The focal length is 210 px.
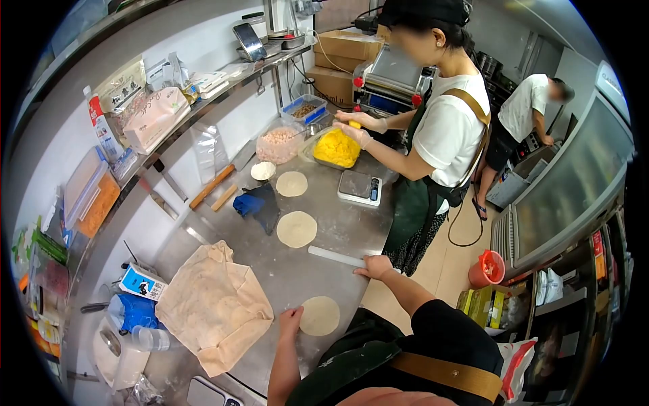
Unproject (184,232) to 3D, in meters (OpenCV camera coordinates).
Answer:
(-0.600, 0.120, 0.753)

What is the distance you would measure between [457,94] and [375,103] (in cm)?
73.0

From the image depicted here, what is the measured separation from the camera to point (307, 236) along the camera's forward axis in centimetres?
74.5

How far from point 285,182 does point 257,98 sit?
0.47 meters

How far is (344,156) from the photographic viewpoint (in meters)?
0.92

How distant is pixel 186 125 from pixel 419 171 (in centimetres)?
67.2

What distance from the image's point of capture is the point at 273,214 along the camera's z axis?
30.81 inches

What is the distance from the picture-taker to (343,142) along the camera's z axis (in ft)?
3.15

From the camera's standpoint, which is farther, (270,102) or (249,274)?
(270,102)

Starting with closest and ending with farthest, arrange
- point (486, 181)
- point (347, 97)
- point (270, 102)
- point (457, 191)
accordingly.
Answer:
point (457, 191) → point (270, 102) → point (347, 97) → point (486, 181)

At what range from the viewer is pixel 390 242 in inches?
36.11

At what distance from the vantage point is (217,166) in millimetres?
839

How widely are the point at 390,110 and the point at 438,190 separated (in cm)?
58.3

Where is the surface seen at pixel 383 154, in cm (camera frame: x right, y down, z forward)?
(20.3, -16.8, 65.3)

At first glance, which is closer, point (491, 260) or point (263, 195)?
point (263, 195)

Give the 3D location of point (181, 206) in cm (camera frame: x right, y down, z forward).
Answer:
(-60.1, 0.7, 73.6)

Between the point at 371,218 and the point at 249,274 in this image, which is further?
the point at 371,218

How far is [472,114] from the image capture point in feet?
1.14

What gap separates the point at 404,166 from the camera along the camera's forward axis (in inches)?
23.54

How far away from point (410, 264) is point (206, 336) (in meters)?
1.06

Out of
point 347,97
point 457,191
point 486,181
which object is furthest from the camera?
point 486,181

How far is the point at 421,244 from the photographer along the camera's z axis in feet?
2.86

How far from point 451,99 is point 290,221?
2.159ft
